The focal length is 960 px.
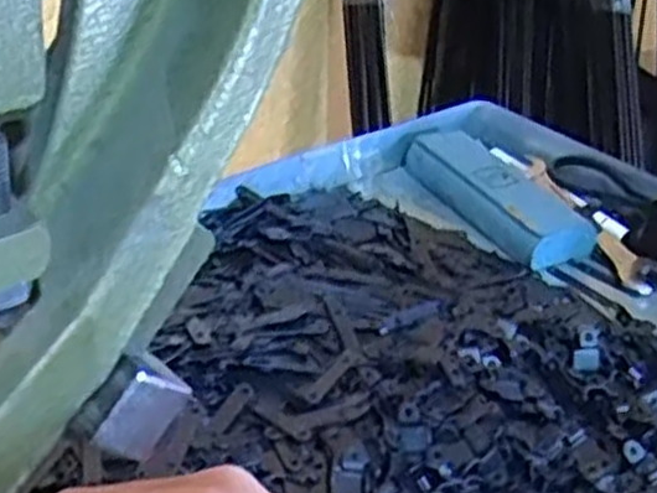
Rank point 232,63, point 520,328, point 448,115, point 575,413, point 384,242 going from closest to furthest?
1. point 232,63
2. point 575,413
3. point 520,328
4. point 384,242
5. point 448,115

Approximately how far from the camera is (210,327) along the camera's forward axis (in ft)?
1.73

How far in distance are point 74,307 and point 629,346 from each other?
423mm

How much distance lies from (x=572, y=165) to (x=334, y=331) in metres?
0.30

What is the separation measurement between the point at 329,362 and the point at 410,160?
0.27 meters

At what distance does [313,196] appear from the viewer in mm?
694

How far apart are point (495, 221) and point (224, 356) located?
0.24m

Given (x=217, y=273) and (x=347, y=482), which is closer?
(x=347, y=482)

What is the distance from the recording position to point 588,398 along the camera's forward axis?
0.52 meters

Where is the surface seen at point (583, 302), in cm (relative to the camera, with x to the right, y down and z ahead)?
(16.5, 3.6, 61.5)

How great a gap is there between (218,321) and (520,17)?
123.4cm

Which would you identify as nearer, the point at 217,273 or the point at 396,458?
the point at 396,458

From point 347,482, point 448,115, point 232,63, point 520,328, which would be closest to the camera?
point 232,63

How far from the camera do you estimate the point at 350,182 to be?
0.71m

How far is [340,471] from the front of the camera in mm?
458

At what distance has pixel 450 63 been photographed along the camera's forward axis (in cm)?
182.6

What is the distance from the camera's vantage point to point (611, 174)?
2.359 feet

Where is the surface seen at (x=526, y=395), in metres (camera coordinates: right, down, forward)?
(0.104, 0.078, 0.507)

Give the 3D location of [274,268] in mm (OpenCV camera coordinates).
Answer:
(-32, 13, 592)

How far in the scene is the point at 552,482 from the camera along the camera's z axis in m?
0.47

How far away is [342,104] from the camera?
1.68m

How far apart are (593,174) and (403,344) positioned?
273mm

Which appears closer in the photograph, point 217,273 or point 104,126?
point 104,126
